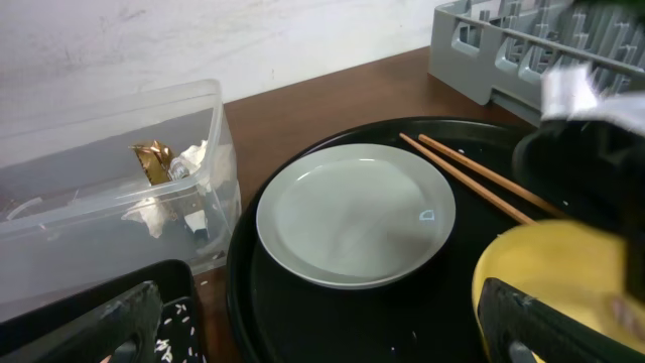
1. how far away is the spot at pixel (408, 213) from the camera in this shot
Somewhere near 0.315 m.
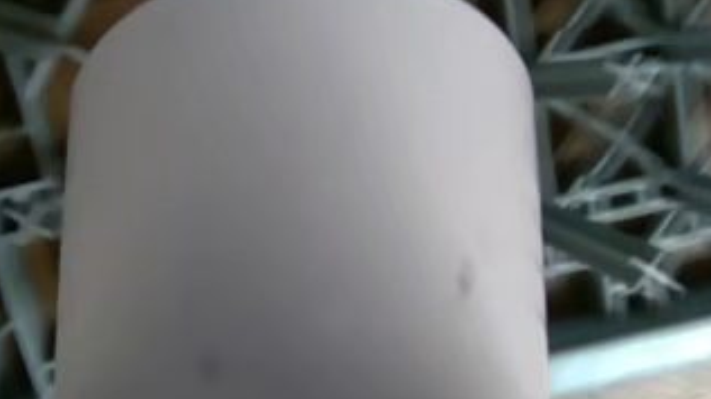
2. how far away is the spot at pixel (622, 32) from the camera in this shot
Somewhere near 0.271 m.
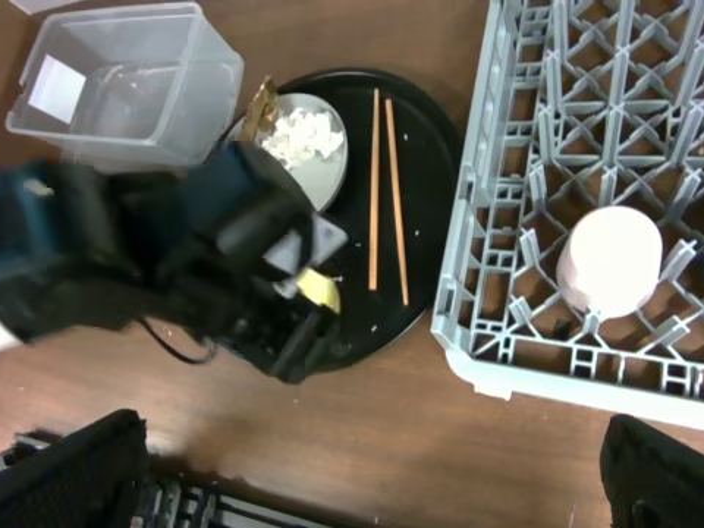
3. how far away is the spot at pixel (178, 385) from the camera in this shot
Somewhere near 0.574 m.
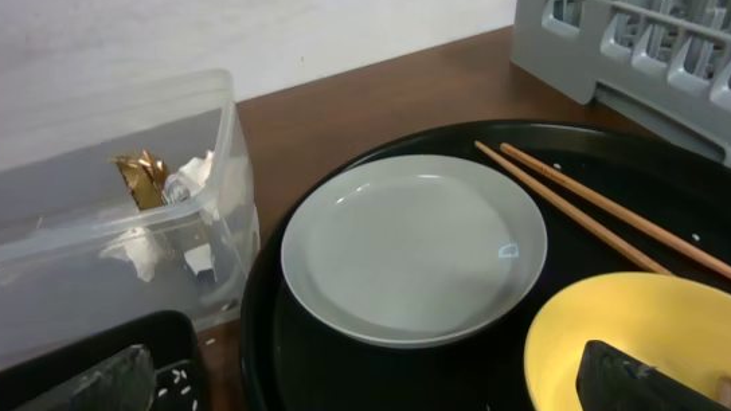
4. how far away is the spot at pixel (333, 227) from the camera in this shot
Somewhere near 0.352 m.
